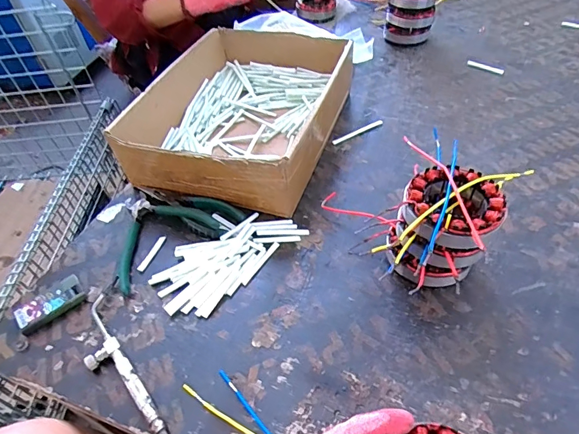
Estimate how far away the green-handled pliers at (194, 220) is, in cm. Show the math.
Edges: (119, 289), (242, 211)
True span parallel to the image plane ≈ 17.6 cm
Apparent span = √((242 − 119)² + (289 − 211)²) = 146 px
Focal length ≈ 400 px
Distance from the camera = focal length × true span ÷ apparent span = 400 × 17.6 ÷ 146 = 48.2 cm
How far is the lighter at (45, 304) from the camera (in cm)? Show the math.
Edges: (17, 325), (81, 285)
True span parallel to the image plane ≈ 8.1 cm
Apparent span = √((81 − 17)² + (325 − 285)²) = 75 px
Distance from the camera = focal length × true span ÷ apparent span = 400 × 8.1 ÷ 75 = 43.2 cm
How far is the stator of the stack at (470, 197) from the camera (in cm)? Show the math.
Edges: (399, 209), (507, 209)
True span parallel to the image plane ≈ 9.8 cm
Apparent span = 507 − 399 = 108 px
Distance from the camera = focal length × true span ÷ apparent span = 400 × 9.8 ÷ 108 = 36.3 cm
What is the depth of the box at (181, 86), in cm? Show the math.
Edges: (105, 130), (333, 128)
True span parallel to the image plane ≈ 33.5 cm
Apparent span = √((333 − 105)² + (130 − 128)²) = 228 px
Distance from the camera = focal length × true span ÷ apparent span = 400 × 33.5 ÷ 228 = 58.8 cm
